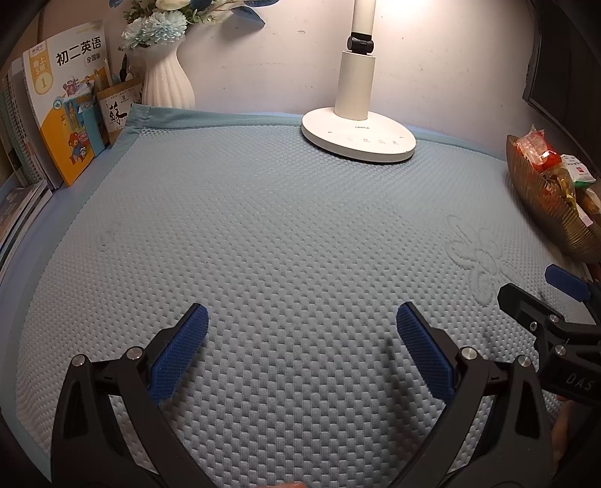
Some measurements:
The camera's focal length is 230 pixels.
**Please compare the surface at (277, 266) and the surface at (394, 128) and say which is nearer to the camera.
A) the surface at (394, 128)
B) the surface at (277, 266)**
B

**depth from camera for the surface at (183, 405)
A) 17.4 centimetres
B) 12.4 centimetres
C) 8.8 centimetres**
C

**How far away from the viewer does the surface at (287, 158) sit?
A) 23.4 centimetres
B) 15.9 centimetres**
A

**Which is farther from the spot the photo was taken from, the surface at (433, 65) or the surface at (248, 231)?
A) the surface at (433, 65)
B) the surface at (248, 231)**
A

**Tell me the distance from the viewpoint to the surface at (148, 114).
A) 25.7 centimetres
B) 53.5 centimetres**
A

